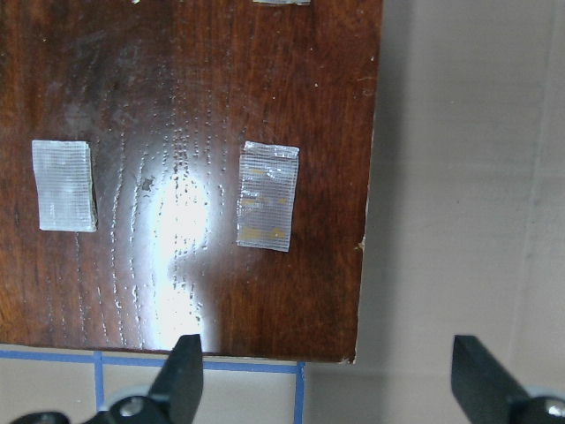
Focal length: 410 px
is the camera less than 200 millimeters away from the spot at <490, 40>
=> no
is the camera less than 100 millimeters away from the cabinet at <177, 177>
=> no
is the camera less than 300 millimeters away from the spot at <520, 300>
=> no
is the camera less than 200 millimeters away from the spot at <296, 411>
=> no
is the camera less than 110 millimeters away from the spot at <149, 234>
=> no
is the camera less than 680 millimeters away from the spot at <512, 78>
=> yes
